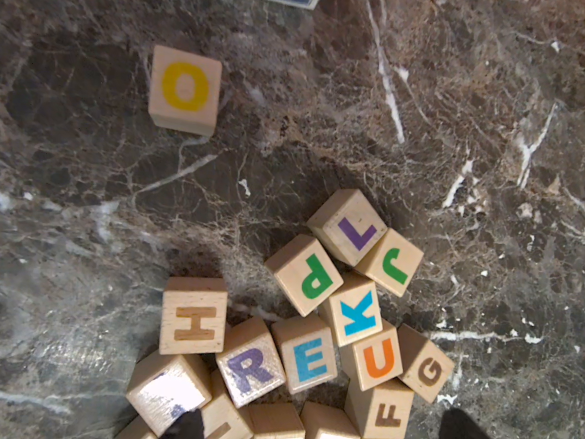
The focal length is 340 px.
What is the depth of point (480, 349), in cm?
26.5
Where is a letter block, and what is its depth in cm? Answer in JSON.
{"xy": [302, 269], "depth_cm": 18.0}
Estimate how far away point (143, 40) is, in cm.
17.2
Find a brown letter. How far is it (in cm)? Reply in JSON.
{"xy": [196, 333], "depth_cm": 16.5}
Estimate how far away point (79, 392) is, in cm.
17.6
